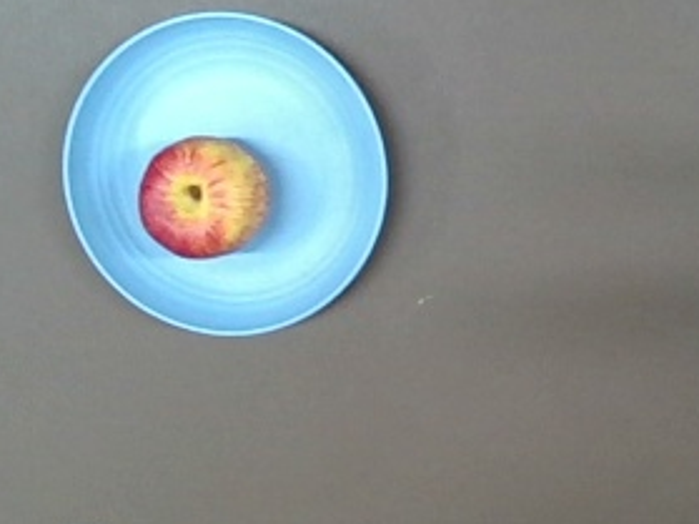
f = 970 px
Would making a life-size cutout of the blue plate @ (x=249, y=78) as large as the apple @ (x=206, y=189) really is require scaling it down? Yes.
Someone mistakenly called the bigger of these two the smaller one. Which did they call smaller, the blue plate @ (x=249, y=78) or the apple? The blue plate.
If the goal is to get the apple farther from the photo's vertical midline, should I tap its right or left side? Right.
